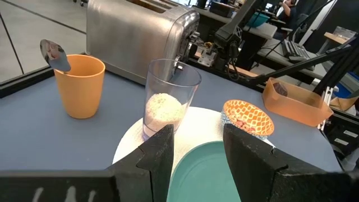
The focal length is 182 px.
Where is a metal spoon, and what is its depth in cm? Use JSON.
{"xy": [54, 53], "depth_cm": 24.2}
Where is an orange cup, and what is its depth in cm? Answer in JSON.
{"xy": [81, 84], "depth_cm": 29.4}
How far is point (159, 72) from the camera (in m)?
0.304
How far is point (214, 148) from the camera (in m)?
0.350
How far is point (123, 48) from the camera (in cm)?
44.8
